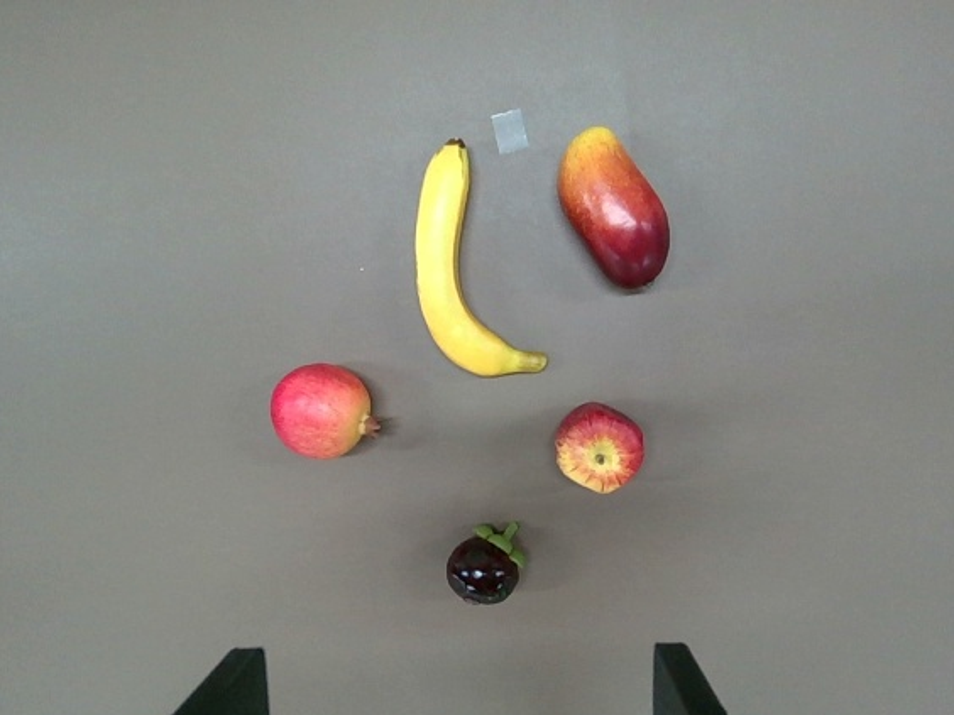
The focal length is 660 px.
estimated depth of the banana seen at [464, 338]: 53.3 cm
the apple seen at [596, 440] span across: 7.0 cm
required jaw opening for the small red fruit seen at [322, 404]: 7.8 cm
